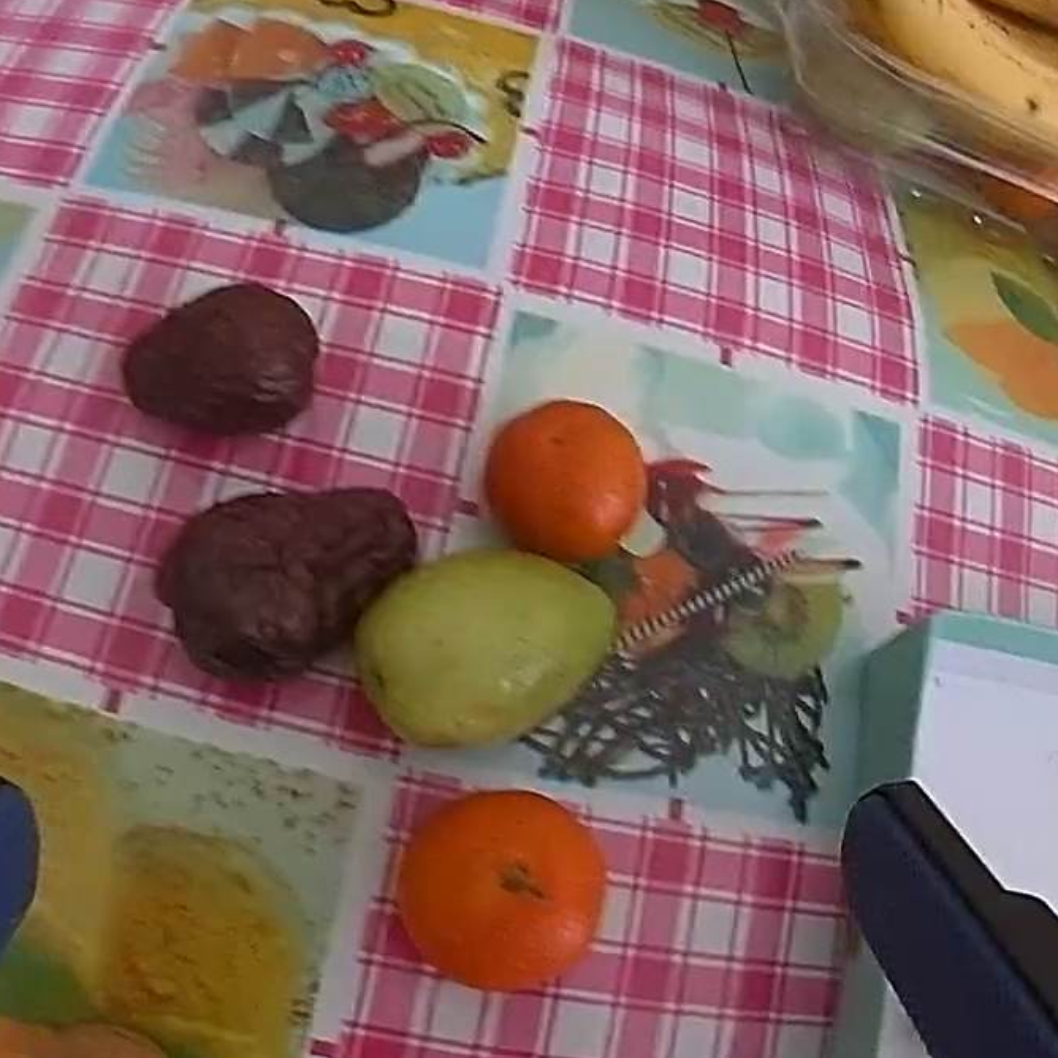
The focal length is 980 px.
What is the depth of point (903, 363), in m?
0.248
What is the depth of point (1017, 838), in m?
0.197
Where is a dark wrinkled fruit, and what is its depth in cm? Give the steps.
Pixel: (270, 580)
Endpoints: (252, 494), (329, 649)
Size in pixels = sqrt((329 - 252)^2 + (649 - 494)^2) = 173 px
True size: about 3.2 cm
Distance = focal length * true size / size in pixels = 980 * 3.2 / 173 = 18.1 cm
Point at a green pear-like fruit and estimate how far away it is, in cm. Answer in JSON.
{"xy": [480, 643], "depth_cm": 16.8}
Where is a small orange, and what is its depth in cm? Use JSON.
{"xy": [498, 879], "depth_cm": 15.4}
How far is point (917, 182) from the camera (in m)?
0.294
